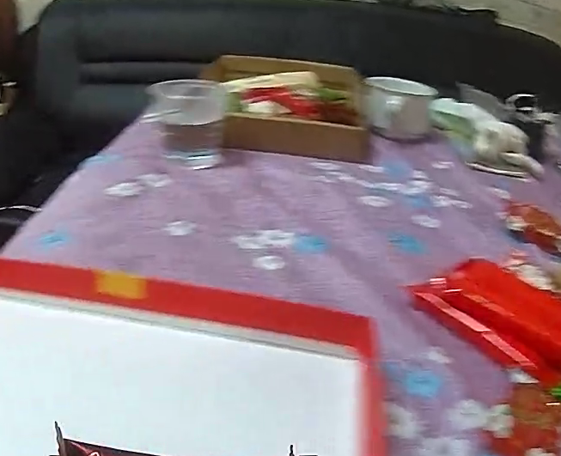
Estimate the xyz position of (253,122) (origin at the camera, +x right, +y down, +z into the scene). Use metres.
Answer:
(-0.025, -0.110, 0.543)

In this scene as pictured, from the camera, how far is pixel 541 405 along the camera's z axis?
9.72 inches

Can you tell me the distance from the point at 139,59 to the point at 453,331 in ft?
4.741

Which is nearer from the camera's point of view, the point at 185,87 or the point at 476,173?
the point at 185,87

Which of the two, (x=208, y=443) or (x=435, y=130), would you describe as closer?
(x=208, y=443)

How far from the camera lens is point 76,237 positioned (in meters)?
0.358

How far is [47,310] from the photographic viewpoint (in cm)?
27.7

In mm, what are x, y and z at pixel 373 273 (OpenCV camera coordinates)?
(64, 30, 362)

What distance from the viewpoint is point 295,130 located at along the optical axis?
0.545m

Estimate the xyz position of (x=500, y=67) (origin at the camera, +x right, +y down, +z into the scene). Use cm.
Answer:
(71.2, -53.2, 154.9)

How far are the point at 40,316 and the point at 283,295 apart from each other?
0.485 feet

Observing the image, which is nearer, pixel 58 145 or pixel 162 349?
pixel 162 349

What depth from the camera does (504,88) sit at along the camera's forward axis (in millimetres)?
1550

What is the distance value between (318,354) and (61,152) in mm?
1390

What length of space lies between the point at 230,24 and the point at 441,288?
1385 mm

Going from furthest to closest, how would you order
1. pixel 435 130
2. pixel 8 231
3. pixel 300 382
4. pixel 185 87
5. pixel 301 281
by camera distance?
pixel 8 231
pixel 435 130
pixel 185 87
pixel 301 281
pixel 300 382

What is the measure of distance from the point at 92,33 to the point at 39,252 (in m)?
1.388

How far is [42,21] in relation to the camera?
1510mm

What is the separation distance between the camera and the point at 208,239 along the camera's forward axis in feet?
1.242

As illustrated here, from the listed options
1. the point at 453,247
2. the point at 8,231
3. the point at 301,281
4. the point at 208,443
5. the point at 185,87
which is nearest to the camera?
the point at 208,443

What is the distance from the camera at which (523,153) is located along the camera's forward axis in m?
0.620

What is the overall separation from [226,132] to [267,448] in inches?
15.22

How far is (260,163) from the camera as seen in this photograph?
20.64 inches
